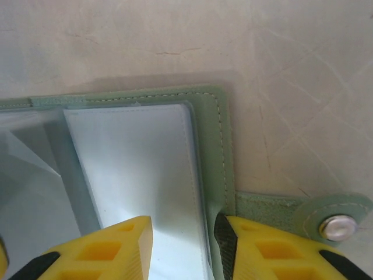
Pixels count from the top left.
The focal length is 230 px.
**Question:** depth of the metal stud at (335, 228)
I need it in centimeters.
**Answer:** approximately 7.8 cm

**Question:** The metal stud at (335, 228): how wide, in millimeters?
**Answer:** approximately 12 mm

